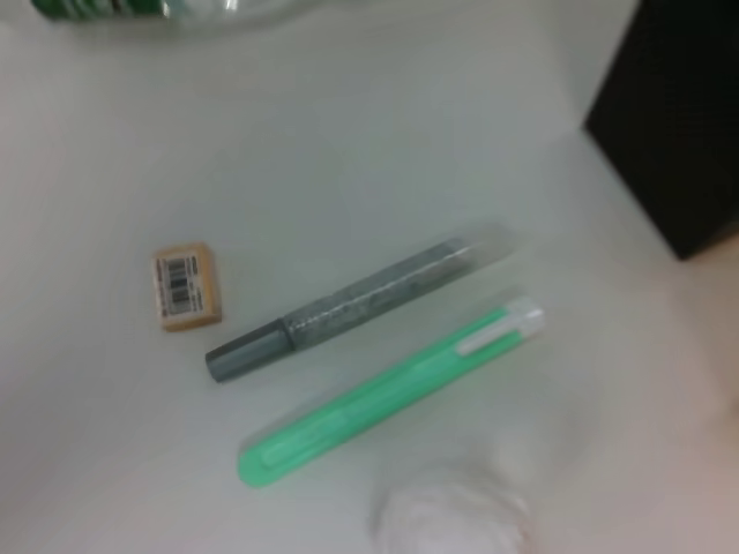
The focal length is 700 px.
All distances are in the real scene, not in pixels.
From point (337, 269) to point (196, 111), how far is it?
100mm

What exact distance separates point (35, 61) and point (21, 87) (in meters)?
0.014

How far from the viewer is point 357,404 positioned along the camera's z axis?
26.6 centimetres

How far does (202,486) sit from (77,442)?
52mm

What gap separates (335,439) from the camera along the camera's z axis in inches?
10.29

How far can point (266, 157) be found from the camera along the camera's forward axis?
0.307m

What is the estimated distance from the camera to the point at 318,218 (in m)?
0.296

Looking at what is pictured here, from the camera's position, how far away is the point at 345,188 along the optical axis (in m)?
0.300

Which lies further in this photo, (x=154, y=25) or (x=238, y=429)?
(x=154, y=25)

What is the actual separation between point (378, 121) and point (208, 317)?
11.3 cm

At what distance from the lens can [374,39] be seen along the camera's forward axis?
0.324 m

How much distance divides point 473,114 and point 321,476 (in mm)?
166

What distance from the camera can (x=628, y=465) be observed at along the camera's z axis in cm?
26.1

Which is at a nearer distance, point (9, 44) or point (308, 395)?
point (308, 395)

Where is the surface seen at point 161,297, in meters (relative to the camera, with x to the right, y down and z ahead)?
(-0.087, 0.007, 0.282)

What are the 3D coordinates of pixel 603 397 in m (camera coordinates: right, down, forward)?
(0.086, 0.045, 0.268)

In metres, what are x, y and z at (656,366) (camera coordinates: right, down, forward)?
(0.107, 0.034, 0.271)

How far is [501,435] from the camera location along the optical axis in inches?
10.45

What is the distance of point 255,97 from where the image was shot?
0.316 m

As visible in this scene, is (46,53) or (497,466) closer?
(497,466)

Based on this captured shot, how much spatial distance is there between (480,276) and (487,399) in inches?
1.97
